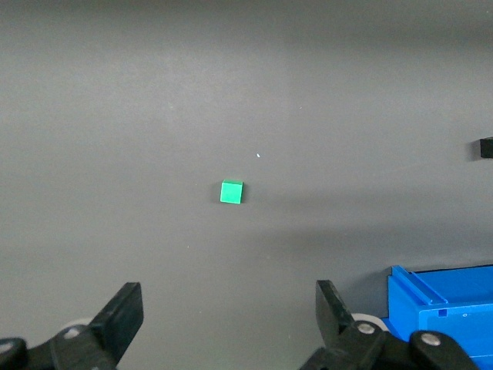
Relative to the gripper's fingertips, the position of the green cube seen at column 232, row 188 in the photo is higher.
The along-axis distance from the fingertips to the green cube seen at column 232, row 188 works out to 39.0 cm.
